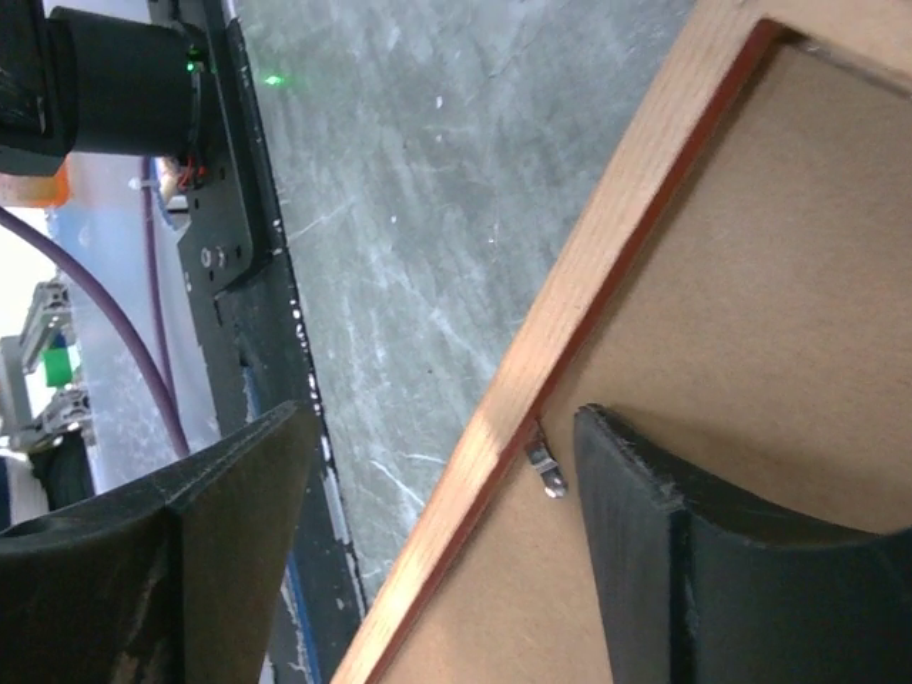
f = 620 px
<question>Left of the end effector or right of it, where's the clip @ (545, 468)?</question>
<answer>right</answer>
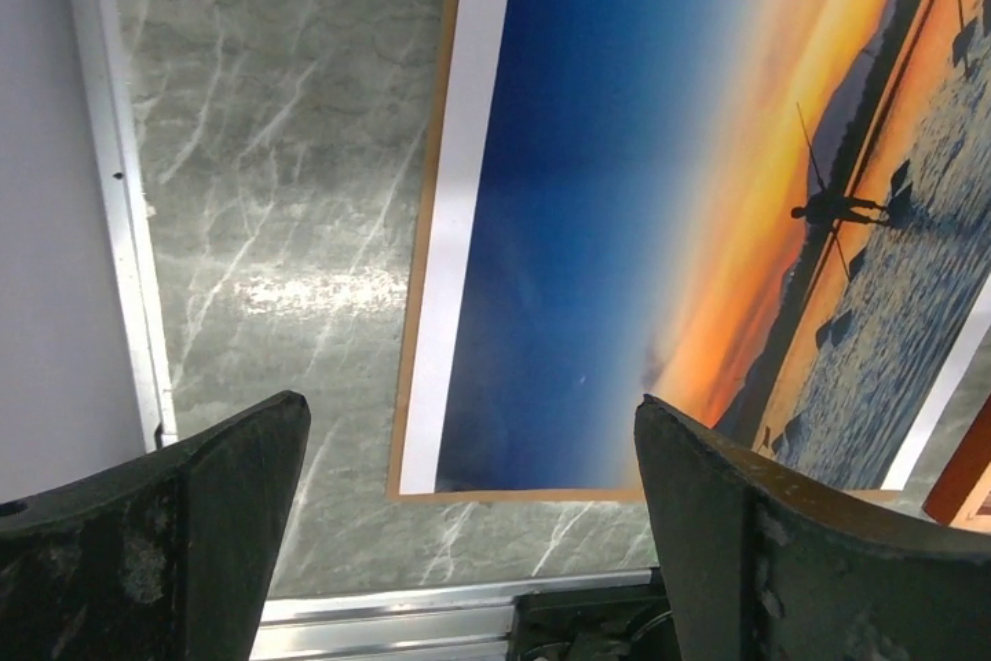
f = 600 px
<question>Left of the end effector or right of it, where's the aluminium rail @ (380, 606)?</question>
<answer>left</answer>
